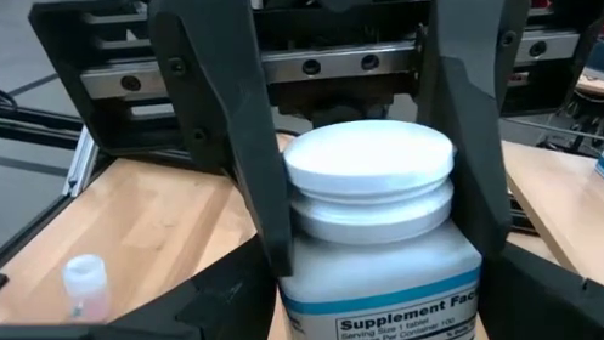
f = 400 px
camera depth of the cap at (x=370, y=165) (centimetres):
7.8
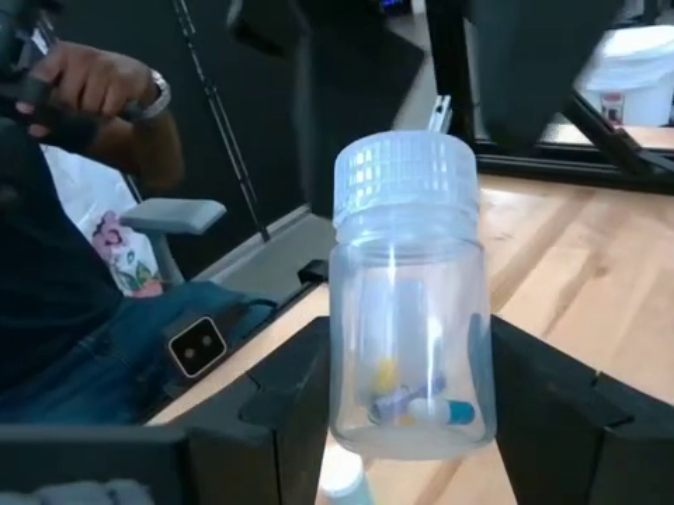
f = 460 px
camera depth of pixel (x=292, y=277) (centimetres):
216.1
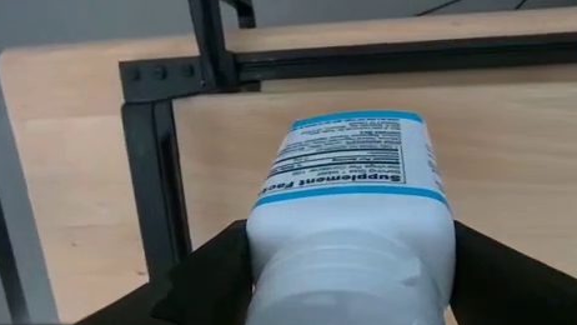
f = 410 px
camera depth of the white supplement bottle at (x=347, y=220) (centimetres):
7.7
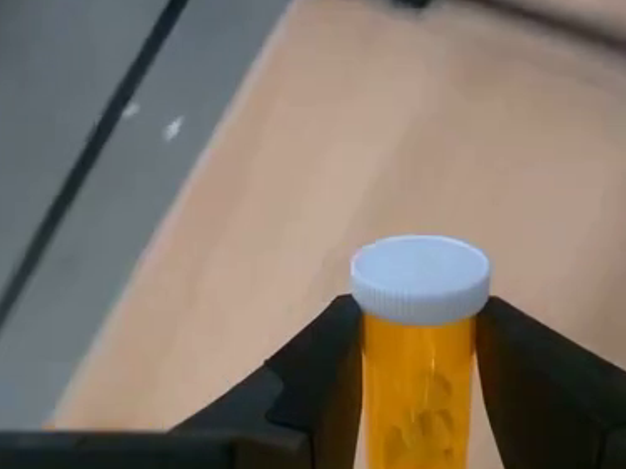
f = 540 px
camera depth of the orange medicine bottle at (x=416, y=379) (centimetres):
9.9
